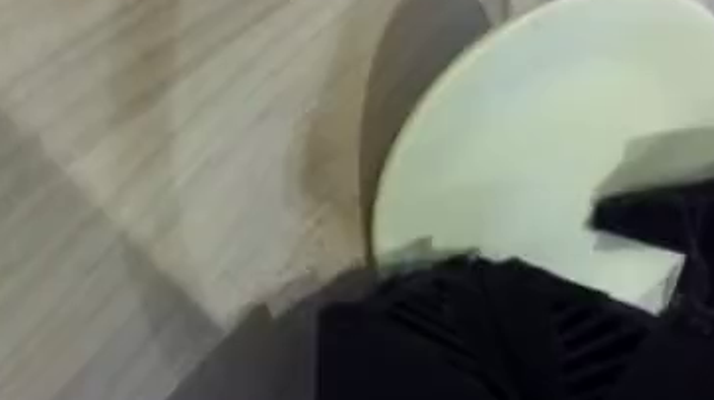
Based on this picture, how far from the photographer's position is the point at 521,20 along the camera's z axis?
0.18 metres

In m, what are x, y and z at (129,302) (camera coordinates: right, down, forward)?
(-0.040, 0.018, 0.124)

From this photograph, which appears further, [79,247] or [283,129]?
[283,129]

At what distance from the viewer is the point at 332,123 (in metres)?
0.17

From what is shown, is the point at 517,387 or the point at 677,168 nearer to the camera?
the point at 517,387

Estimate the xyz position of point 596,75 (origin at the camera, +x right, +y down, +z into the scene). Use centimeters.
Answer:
(6.2, -3.2, 19.3)

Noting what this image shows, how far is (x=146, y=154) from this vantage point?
0.12 m

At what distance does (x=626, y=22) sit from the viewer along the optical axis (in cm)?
18.8

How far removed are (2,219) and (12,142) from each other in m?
0.01

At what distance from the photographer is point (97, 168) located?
116 millimetres

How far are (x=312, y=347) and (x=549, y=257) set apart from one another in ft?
0.26

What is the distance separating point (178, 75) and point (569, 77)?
107 millimetres

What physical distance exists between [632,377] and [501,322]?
29 mm

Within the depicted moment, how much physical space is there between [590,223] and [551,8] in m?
0.07

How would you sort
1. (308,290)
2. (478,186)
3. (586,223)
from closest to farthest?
(308,290)
(478,186)
(586,223)

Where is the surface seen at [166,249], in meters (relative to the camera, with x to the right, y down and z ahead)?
(-0.035, 0.009, 0.131)

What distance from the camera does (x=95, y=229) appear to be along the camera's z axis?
11.7 cm

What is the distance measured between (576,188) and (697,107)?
3.9 cm

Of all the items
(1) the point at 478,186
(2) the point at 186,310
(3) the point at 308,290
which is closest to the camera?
(2) the point at 186,310

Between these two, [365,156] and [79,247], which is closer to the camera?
[79,247]

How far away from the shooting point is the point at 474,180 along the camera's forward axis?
0.627ft

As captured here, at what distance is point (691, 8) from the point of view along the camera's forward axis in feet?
0.63

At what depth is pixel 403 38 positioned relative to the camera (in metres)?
0.19
